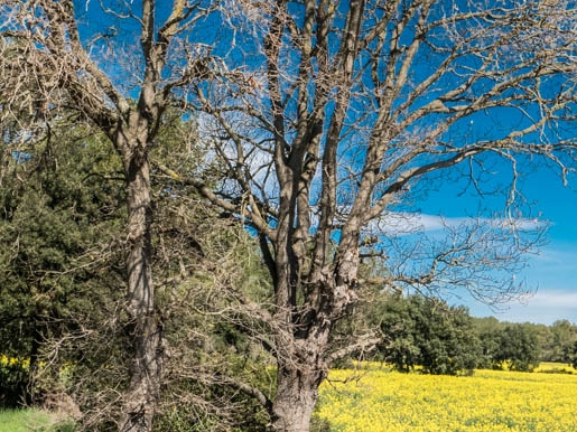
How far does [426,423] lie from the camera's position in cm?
2140

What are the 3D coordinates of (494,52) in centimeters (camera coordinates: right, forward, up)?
(240, 817, 191)

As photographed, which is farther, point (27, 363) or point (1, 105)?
point (27, 363)

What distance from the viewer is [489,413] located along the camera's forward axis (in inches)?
958

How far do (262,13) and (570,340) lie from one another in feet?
264

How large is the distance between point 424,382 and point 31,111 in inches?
1248

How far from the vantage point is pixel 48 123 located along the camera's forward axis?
21.8 feet

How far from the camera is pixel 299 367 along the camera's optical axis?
751cm

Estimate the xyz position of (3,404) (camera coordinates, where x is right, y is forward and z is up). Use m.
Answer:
(-8.92, 22.56, -5.91)

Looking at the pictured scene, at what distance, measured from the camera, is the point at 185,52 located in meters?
7.04

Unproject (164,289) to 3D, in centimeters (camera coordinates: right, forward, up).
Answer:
(-152, 875, -90)

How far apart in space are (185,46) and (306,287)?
2.98 m

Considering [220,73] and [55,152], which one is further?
[55,152]

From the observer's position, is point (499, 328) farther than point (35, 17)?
Yes

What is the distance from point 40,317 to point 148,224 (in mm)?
13318

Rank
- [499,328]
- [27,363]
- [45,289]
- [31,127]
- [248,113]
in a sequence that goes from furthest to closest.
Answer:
[499,328], [27,363], [45,289], [248,113], [31,127]

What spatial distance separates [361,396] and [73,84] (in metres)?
5.74

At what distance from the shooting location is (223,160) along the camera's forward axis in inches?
335

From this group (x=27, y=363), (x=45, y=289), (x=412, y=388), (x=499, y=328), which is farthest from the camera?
(x=499, y=328)

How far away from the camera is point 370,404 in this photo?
2436 cm

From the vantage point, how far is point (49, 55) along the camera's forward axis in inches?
229

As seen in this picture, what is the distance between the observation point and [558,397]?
29.5 meters

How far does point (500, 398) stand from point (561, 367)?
178ft
